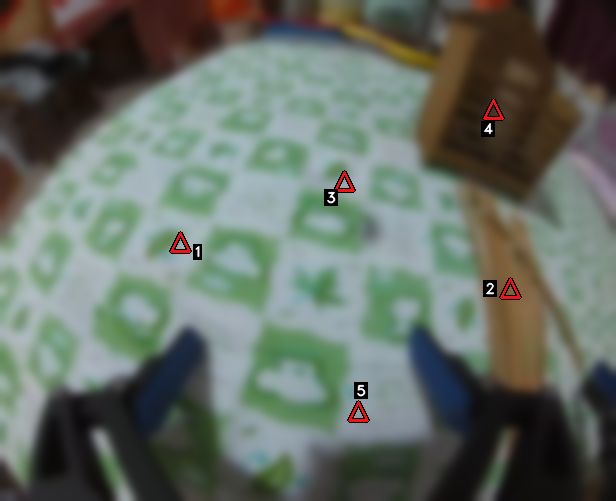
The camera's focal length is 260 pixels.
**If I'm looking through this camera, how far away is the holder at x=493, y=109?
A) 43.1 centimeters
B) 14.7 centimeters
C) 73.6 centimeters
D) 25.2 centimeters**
B

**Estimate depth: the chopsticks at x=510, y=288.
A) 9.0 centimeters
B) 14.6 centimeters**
B

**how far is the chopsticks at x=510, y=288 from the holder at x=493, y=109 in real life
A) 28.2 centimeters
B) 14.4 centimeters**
B

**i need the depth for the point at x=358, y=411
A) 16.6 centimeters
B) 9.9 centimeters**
B

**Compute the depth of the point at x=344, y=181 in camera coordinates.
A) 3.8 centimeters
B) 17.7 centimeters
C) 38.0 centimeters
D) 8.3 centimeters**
B

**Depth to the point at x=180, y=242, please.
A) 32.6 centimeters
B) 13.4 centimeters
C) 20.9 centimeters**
B

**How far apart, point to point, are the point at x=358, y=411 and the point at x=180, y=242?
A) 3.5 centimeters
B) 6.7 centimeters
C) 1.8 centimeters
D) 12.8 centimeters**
D

